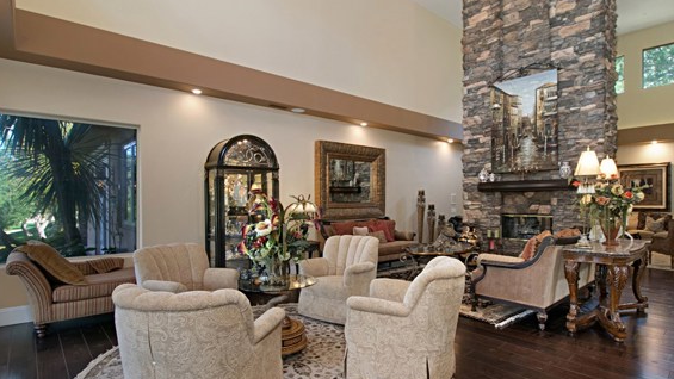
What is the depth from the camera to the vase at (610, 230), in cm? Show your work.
Edges: (611, 218), (611, 247)
True span parallel to the image plane ≈ 32.8 cm
Apparent span = 247 − 218 = 29 px
Focal length ≈ 360 px
Distance from the camera = focal length × true span / apparent span = 360 × 32.8 / 29 = 407.2 cm
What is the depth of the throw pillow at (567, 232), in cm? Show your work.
Edges: (554, 234), (580, 232)
True span parallel to the image plane ≈ 30.8 cm
Apparent span = √((580 − 554)² + (234 − 232)²) = 26 px
Distance from the camera = focal length × true span / apparent span = 360 × 30.8 / 26 = 426.5 cm
